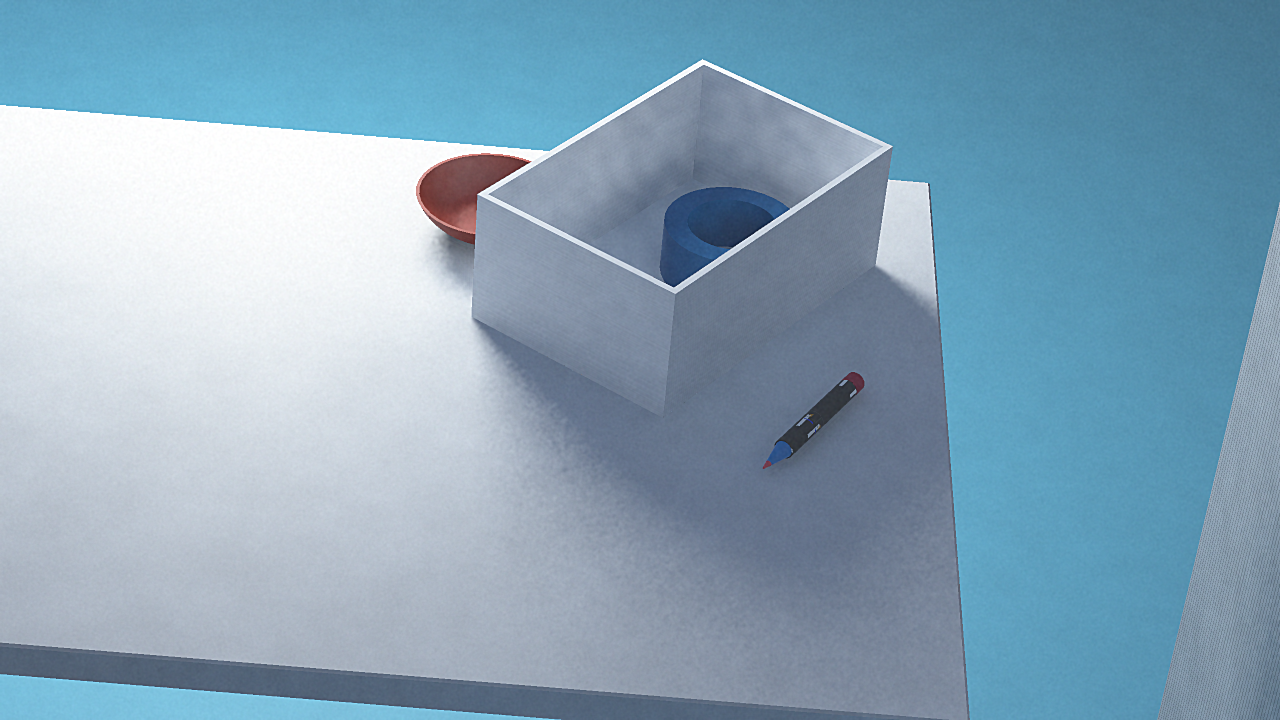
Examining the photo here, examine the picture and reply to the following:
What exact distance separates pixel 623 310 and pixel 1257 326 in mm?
704

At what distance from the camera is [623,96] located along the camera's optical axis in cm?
406.5

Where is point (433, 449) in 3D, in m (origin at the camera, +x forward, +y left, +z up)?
(2.346, 0.160, -0.069)

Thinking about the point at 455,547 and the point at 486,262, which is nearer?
the point at 455,547

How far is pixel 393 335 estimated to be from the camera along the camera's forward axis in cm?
246.4

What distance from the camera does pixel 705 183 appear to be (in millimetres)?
2677

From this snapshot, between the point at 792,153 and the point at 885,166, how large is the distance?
0.322ft

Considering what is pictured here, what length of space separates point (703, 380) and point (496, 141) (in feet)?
5.139

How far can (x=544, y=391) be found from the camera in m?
2.418

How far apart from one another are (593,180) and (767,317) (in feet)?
0.651

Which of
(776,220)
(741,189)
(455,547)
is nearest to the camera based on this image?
(455,547)

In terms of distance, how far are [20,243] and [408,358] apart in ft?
1.169

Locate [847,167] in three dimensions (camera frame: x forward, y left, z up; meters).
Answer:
(2.564, -0.176, 0.163)

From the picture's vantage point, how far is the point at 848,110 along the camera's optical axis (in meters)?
4.080

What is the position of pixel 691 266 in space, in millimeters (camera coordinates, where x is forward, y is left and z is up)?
(2511, -43, 78)

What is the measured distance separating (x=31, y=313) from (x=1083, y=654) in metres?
1.275

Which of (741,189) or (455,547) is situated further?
(741,189)

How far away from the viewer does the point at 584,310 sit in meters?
2.404

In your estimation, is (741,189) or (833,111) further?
(833,111)

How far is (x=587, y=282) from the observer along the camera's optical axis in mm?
2388

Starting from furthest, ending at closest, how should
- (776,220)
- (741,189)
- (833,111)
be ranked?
(833,111) > (741,189) > (776,220)

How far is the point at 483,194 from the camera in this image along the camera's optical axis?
2.424m

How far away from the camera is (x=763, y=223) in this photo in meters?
2.572
